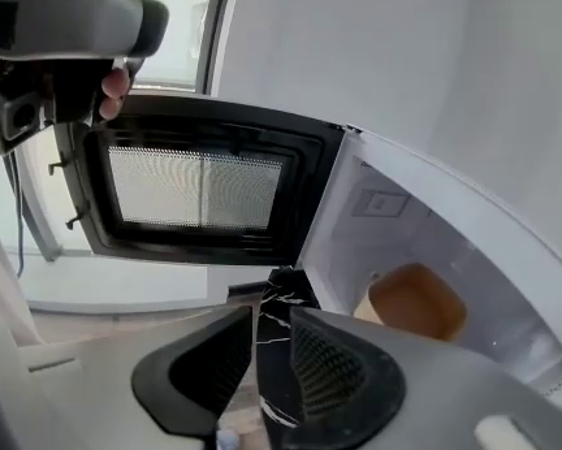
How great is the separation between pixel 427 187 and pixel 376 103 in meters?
0.635

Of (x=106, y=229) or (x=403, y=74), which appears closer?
(x=106, y=229)

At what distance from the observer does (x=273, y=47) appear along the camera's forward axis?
382 mm

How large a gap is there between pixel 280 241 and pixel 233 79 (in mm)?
407

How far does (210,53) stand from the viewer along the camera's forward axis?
1.723ft

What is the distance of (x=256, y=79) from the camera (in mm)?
422

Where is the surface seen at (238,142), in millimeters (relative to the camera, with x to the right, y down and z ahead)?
(-45, -90, 200)

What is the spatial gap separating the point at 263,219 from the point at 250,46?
427 mm

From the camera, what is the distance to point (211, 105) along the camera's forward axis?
0.542 ft

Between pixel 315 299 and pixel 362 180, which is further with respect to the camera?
pixel 315 299

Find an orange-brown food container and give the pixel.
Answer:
[416, 302]

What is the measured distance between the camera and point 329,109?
545 millimetres

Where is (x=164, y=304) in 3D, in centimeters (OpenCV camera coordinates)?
(-54.4, 38.4, 81.3)

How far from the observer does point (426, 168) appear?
0.440 ft

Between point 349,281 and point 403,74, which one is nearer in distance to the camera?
point 349,281

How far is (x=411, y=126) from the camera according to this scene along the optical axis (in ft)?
2.312

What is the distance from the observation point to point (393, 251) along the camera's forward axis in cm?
36.5

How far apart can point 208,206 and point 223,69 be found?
1.209 ft

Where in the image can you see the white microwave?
(463, 263)
